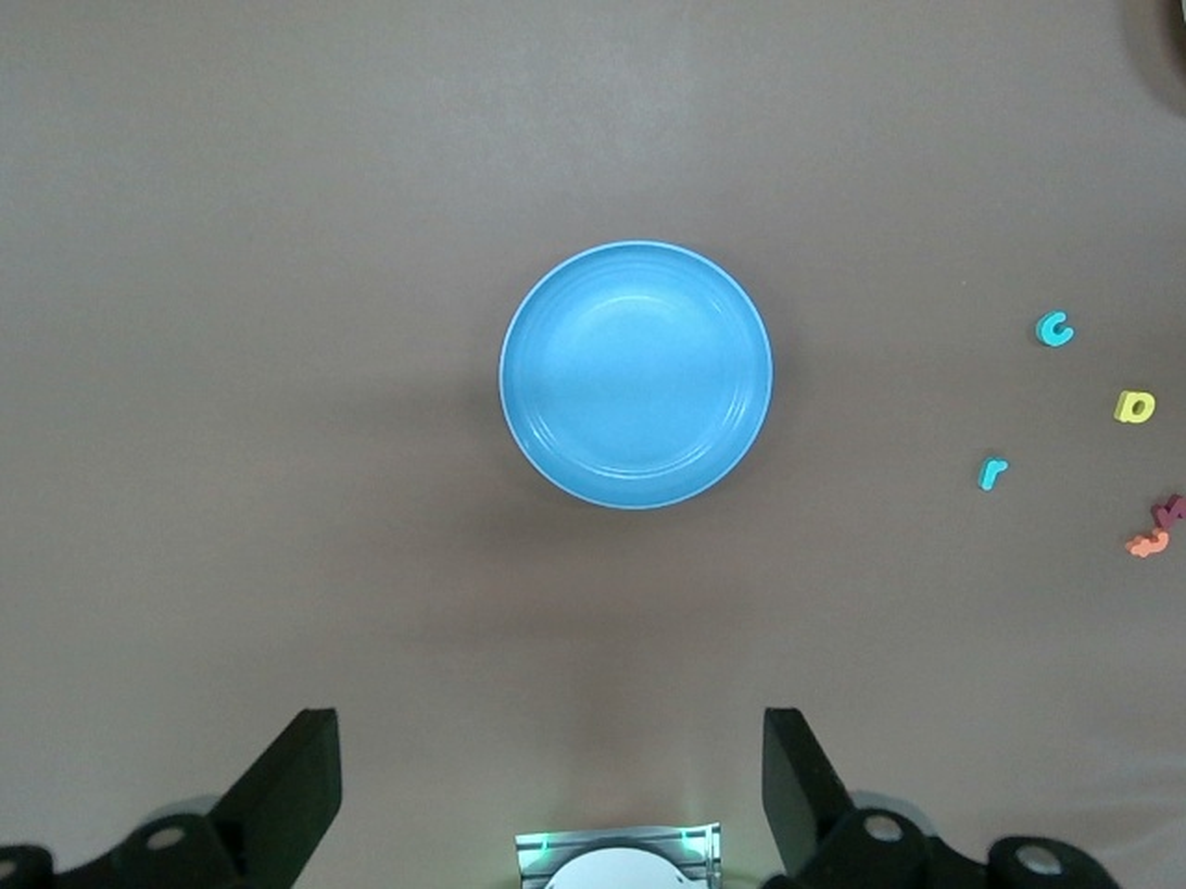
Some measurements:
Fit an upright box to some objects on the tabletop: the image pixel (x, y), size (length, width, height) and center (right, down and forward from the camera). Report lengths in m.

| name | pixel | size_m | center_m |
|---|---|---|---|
| blue plate | [636, 375] | [0.193, 0.192, 0.019] | [0.031, -0.049, 0.535] |

